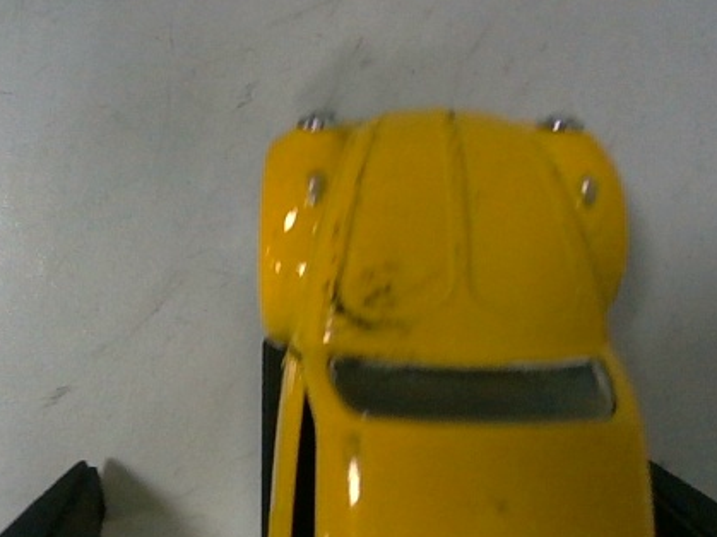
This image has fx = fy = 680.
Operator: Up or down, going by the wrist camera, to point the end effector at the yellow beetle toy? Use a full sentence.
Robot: In the wrist camera image, pointing straight at the yellow beetle toy requires the gripper to move up.
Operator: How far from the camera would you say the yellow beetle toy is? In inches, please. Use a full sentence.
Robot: From the viewpoint of this photo, the yellow beetle toy is 2.8 in away.
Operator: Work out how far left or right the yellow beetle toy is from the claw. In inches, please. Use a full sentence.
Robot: Taken left-right from the claw, the yellow beetle toy is located 0.5 in right.
